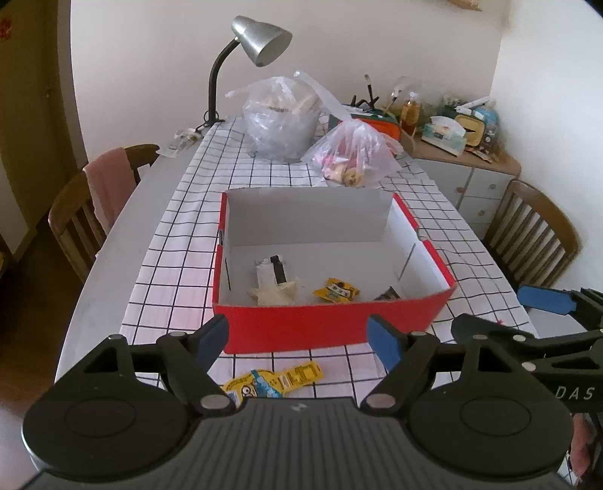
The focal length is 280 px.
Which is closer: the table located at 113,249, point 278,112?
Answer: the table located at 113,249
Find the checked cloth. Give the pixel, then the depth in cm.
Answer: 181,241, 46.2 cm
